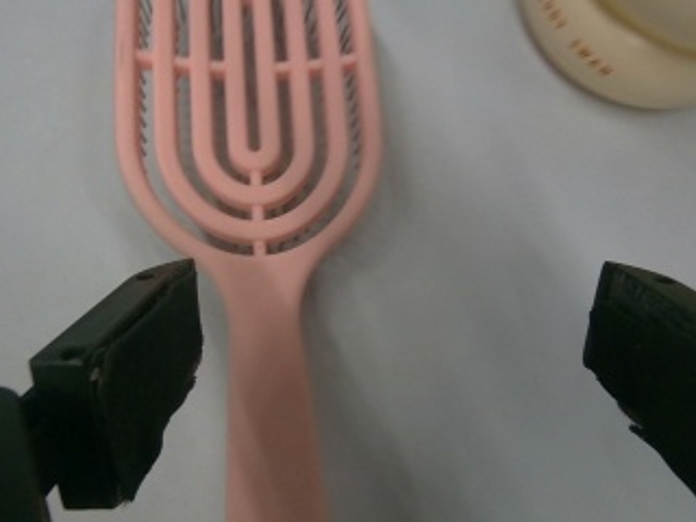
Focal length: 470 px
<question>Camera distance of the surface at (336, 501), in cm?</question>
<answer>15</answer>
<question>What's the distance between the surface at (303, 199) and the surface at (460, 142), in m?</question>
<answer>0.07</answer>
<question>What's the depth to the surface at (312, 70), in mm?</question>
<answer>136</answer>
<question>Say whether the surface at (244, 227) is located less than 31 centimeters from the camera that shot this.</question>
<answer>Yes</answer>
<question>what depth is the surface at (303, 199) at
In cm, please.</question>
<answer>14</answer>
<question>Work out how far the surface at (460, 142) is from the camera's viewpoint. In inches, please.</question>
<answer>7</answer>
